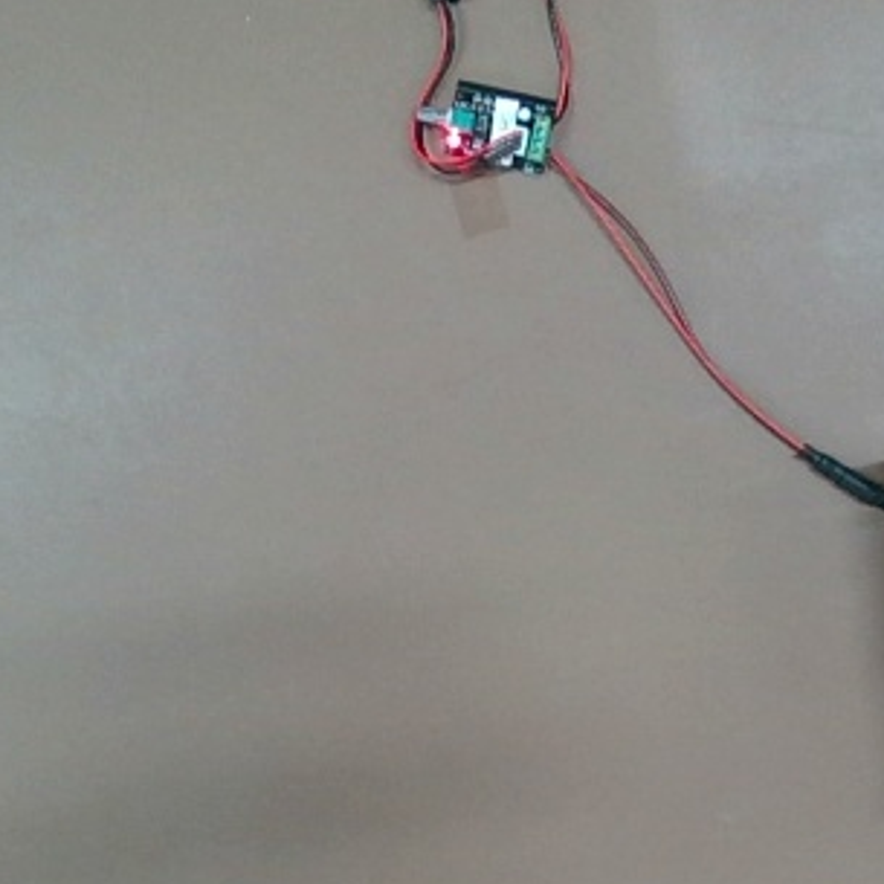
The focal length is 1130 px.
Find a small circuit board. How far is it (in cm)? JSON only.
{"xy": [488, 111], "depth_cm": 53.1}
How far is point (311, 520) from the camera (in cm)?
58.1
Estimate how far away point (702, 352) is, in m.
0.559
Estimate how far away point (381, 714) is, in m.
0.598
